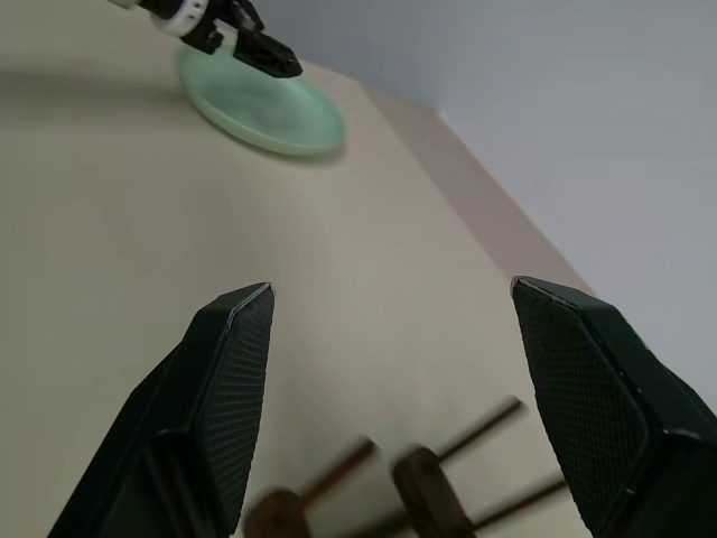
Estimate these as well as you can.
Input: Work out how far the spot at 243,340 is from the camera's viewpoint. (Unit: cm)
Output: 7.9
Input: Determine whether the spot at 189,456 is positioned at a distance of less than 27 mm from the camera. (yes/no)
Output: No.
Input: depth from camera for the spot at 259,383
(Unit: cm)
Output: 8.9
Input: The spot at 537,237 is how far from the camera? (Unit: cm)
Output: 67.1
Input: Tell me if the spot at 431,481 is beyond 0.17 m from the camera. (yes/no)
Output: Yes.
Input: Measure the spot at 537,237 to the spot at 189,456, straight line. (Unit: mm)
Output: 686
